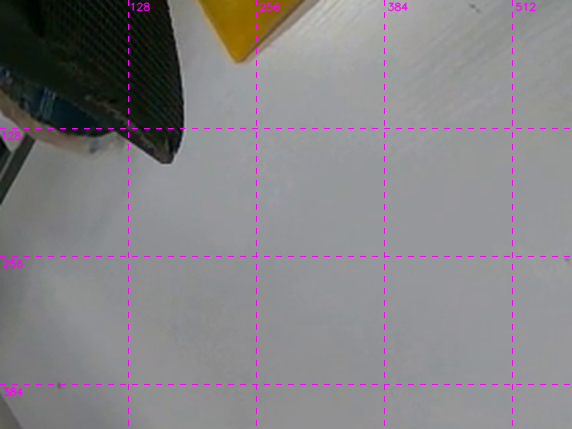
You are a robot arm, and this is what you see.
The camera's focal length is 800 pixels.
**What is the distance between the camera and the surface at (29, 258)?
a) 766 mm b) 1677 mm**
a

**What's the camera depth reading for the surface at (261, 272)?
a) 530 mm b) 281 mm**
a

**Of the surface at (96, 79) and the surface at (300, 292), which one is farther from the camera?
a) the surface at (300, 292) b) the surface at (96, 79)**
a

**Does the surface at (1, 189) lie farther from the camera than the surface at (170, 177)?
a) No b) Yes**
b

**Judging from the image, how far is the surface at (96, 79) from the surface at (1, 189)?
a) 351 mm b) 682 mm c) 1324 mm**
b

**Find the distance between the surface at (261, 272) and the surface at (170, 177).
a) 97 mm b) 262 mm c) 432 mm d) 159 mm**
a

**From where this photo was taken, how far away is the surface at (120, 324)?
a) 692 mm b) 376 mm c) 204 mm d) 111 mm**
a

